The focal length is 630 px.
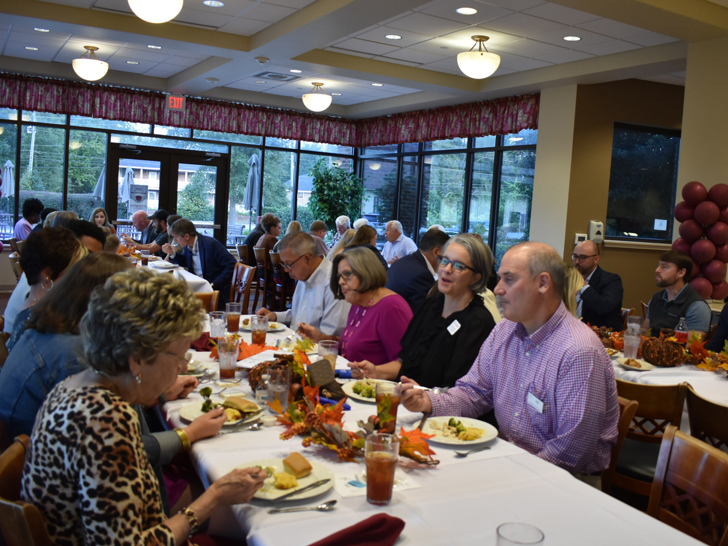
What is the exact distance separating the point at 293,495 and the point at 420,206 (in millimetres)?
9980

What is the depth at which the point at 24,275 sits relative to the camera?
329 cm

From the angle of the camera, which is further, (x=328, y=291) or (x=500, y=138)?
(x=500, y=138)

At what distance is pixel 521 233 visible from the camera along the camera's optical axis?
9213mm

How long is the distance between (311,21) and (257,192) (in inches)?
234

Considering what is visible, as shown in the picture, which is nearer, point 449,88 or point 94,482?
point 94,482

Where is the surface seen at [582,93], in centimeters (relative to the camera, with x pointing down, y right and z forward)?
(-222, 270, 774)

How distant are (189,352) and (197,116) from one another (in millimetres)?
8715

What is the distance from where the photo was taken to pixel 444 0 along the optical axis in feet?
18.0

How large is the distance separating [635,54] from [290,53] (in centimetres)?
381

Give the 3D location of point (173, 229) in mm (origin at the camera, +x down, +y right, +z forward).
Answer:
(-486, -2105, 7099)

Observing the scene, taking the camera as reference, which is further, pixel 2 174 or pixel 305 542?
pixel 2 174

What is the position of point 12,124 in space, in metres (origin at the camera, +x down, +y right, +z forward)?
(-2.27, -5.38, 9.90)

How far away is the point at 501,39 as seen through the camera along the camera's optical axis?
661 cm

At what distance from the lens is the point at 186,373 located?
2.70 meters

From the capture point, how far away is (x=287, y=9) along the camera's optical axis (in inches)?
246

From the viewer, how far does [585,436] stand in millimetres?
2025

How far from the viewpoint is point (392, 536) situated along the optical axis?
137 centimetres

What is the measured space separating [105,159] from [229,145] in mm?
2102

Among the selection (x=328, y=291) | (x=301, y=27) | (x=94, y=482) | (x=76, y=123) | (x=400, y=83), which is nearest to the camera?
(x=94, y=482)

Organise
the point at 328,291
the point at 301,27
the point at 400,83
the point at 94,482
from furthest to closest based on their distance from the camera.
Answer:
1. the point at 400,83
2. the point at 301,27
3. the point at 328,291
4. the point at 94,482

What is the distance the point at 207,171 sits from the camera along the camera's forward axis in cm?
1146

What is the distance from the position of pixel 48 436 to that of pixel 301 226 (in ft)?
34.9
